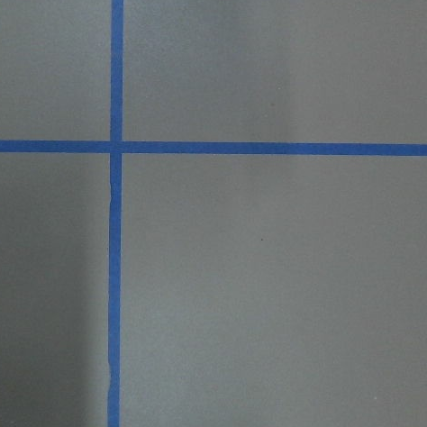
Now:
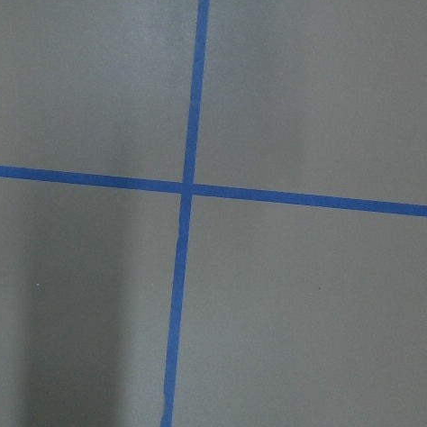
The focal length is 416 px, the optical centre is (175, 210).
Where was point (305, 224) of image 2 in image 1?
[244, 175]
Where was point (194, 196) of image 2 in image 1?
[123, 155]
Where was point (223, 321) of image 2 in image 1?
[165, 283]
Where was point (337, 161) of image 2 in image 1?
[273, 106]
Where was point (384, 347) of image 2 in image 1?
[333, 296]
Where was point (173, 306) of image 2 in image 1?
[111, 272]
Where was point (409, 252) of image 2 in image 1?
[353, 196]
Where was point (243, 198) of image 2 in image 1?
[176, 153]
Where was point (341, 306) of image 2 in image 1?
[287, 258]
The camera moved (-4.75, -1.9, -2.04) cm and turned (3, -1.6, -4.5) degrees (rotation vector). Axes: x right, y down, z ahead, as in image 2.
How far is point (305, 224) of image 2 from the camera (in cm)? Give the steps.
Match in image 1: (244, 175)
Lens distortion: small
Without the rotation = (244, 175) rotated by (-3, 1.6, 4.5) degrees = (257, 203)
Disparity in x = 257 − 305 = -48 px
Pixels from centre = 257 − 175 = 82 px
Depth = (focal length × move right − pixels from centre × move ahead) / disparity = (416 × (-4.75) − 82 × (-2.04)) / (-48) = (-1976 − (-167.28)) / (-48) = -1808.72 / (-48) = 37.7 cm
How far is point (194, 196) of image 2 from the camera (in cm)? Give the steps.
Match in image 1: (123, 155)
Lens distortion: small
Without the rotation = (123, 155) rotated by (-3, 1.6, 4.5) degrees = (139, 174)
Disparity in x = 139 − 194 = -55 px
Pixels from centre = 139 − 175 = -36 px
Depth = (focal length × move right − pixels from centre × move ahead) / disparity = (416 × (-4.75) − (-36) × (-2.04)) / (-55) = (-1976 − 73.44) / (-55) = -2049.44 / (-55) = 37.3 cm
